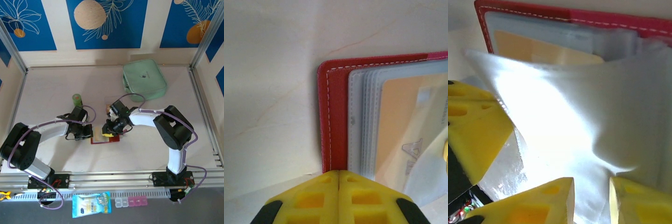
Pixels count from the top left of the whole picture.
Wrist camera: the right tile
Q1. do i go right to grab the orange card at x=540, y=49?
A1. no

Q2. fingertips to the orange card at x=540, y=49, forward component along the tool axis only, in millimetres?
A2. The gripper's remaining advance to be level with the orange card at x=540, y=49 is 19 millimetres.

